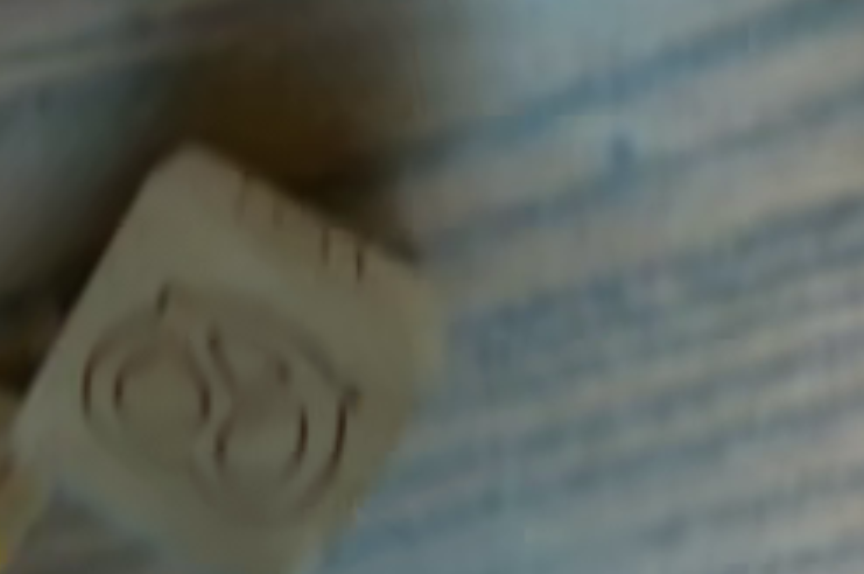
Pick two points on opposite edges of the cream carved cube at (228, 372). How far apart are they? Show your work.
Actual size ≈ 3.0 cm
Edge pixels: (87, 291), (384, 462)
Size in pixels = √((384 - 87)² + (462 - 291)²) = 343 px
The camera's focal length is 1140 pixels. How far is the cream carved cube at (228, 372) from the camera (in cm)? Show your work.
Distance from the camera = focal length × actual size / size in pixels = 1140 × 3.0 / 343 = 10.0 cm
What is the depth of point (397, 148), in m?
0.125
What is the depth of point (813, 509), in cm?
13.2
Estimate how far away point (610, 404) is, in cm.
13.0
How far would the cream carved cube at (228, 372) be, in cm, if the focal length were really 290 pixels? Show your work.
Distance from the camera = focal length × actual size / size in pixels = 290 × 3.0 / 343 = 2.5 cm
